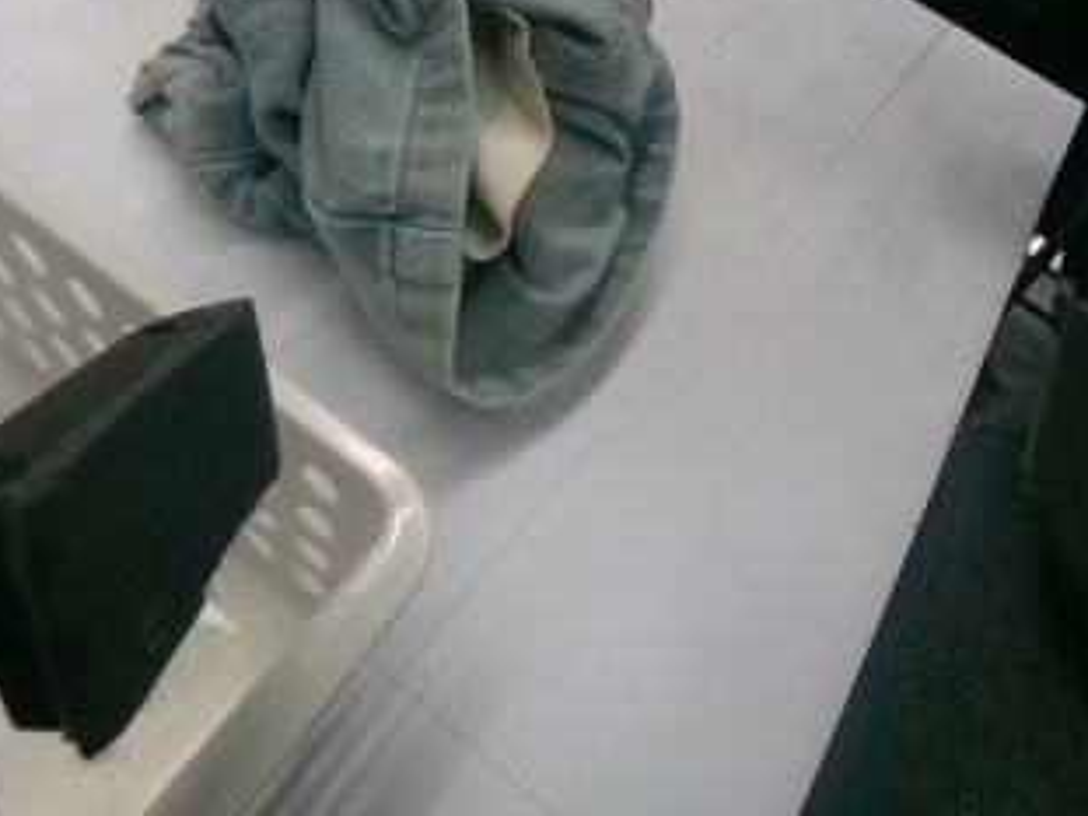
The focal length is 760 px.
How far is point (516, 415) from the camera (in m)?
0.246
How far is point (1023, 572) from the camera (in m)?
0.259
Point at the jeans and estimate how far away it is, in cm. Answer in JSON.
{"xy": [442, 169], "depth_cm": 19.3}
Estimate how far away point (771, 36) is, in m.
0.437
